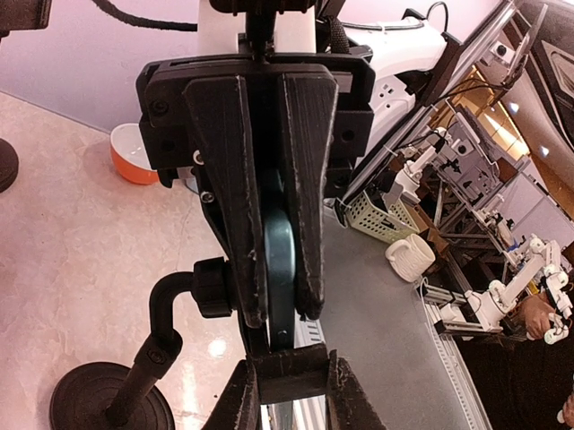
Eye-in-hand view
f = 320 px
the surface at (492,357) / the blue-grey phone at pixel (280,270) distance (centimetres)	109.5
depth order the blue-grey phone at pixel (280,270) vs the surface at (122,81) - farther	surface at (122,81)
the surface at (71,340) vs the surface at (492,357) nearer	surface at (71,340)
